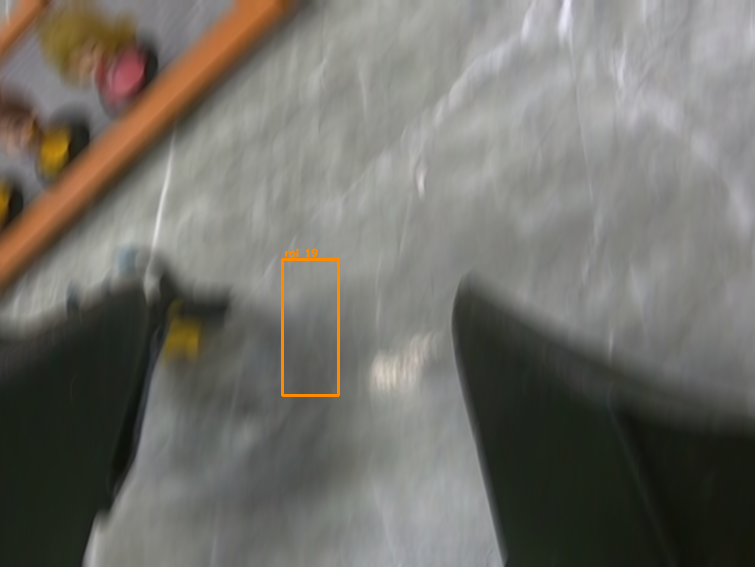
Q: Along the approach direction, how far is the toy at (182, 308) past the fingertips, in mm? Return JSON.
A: {"result_mm": 63}
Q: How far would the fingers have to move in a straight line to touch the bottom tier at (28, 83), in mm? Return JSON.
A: {"result_mm": 357}
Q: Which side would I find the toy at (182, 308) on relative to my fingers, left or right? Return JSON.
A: {"result": "left"}
